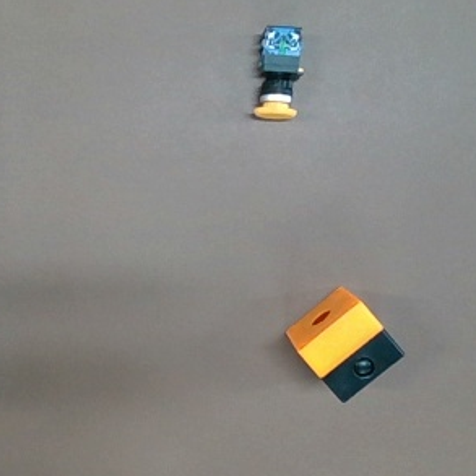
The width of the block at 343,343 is 7.1 centimetres.
